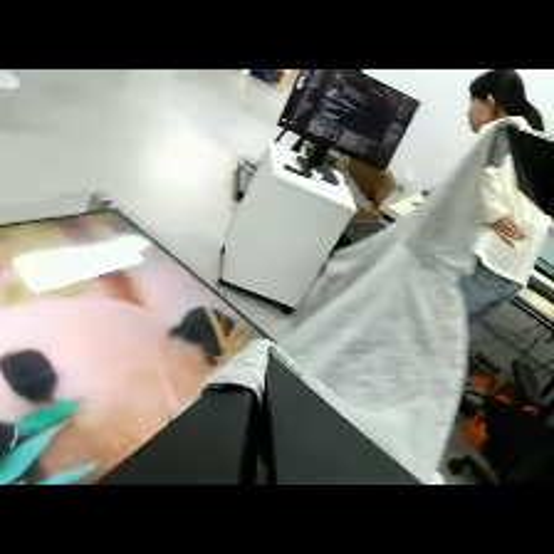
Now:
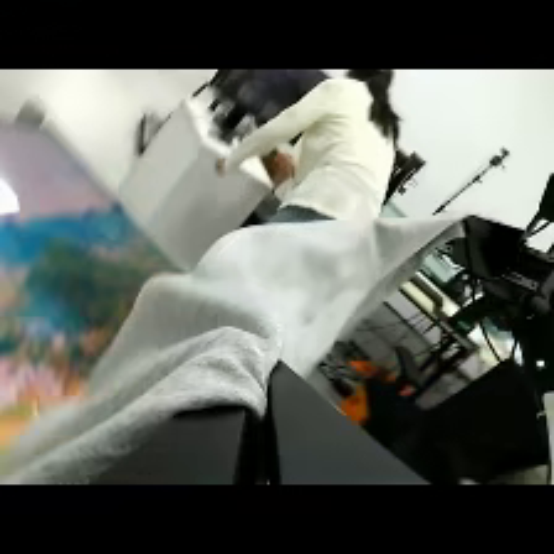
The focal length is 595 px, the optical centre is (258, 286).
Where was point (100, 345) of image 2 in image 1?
hidden
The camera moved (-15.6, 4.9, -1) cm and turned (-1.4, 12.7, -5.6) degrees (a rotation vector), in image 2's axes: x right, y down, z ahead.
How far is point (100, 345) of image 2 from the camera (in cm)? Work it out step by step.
Same point in image 1: hidden, so can't triangulate
Depth ≈ 96.9 cm
